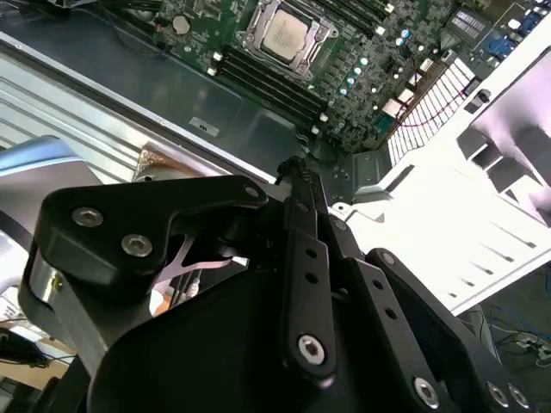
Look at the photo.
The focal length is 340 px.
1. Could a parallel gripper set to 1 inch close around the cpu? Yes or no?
No
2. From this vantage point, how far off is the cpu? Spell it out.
Sixteen inches
